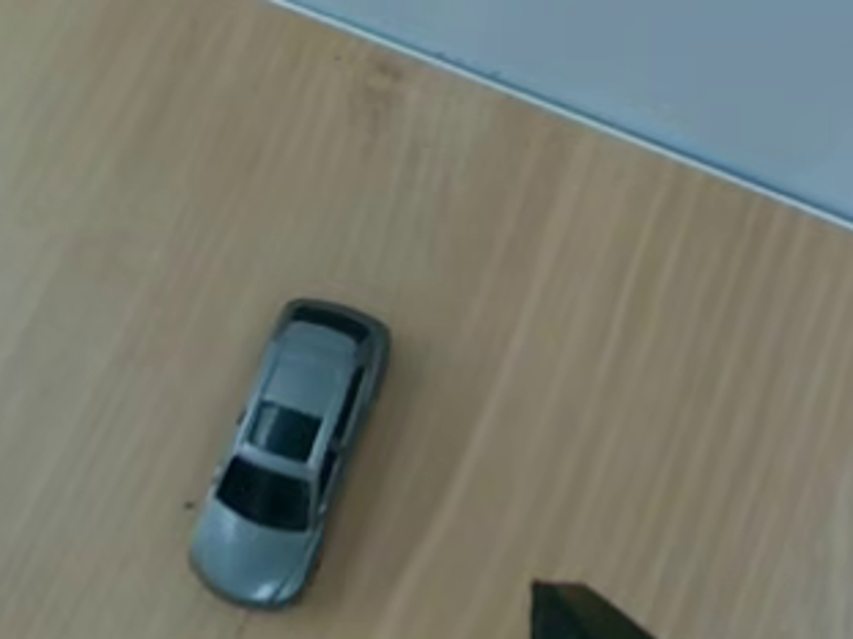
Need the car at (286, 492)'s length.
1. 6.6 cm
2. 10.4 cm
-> 1
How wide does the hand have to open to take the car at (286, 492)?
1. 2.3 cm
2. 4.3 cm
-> 1
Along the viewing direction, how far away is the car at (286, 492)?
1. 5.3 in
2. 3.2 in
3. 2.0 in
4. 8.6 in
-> 4
